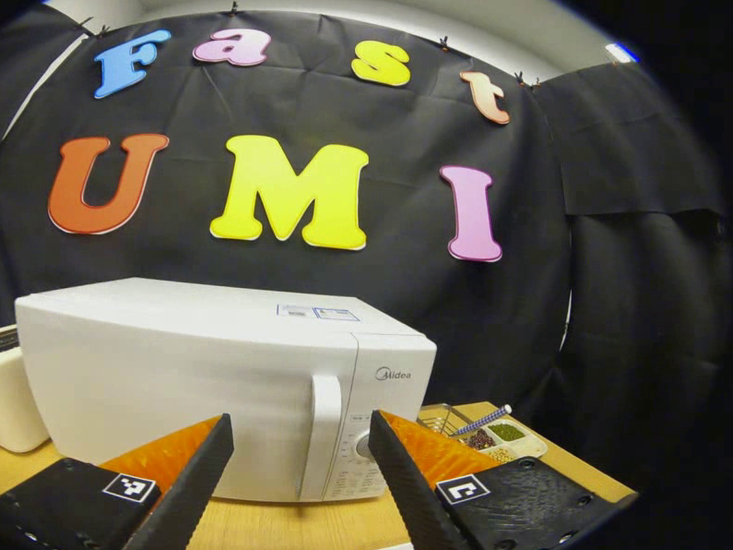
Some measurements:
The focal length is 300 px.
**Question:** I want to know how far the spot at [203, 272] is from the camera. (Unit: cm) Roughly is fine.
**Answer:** Somewhere near 54 cm.

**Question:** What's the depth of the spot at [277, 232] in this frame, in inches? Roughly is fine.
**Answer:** Looks like 24 in.

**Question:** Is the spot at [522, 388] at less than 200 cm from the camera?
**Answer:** Yes.

